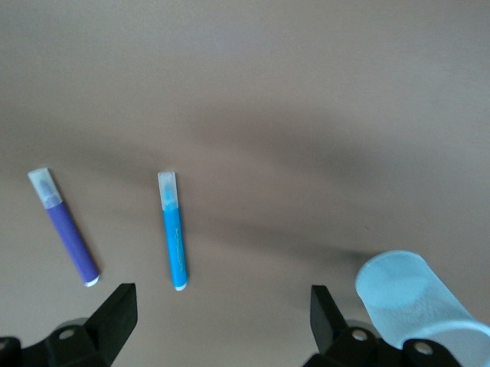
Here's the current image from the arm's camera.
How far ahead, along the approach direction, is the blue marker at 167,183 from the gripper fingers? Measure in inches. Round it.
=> 5 in
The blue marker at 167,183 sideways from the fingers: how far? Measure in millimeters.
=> Left by 61 mm
